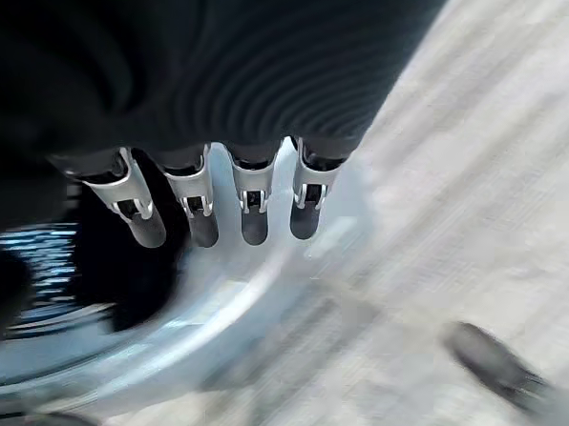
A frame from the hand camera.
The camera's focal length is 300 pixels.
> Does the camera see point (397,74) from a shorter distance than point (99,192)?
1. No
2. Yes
2
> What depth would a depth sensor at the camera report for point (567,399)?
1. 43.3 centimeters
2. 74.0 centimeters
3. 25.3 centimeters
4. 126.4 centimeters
1
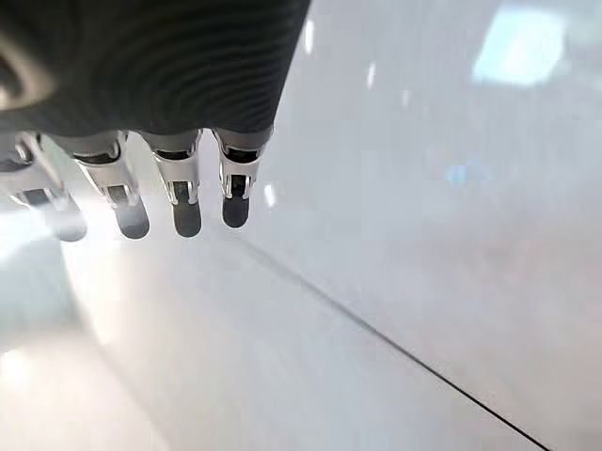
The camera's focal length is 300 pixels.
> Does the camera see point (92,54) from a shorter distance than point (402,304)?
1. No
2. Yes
2
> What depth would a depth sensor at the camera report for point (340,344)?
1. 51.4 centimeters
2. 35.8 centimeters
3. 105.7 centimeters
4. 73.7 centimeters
1
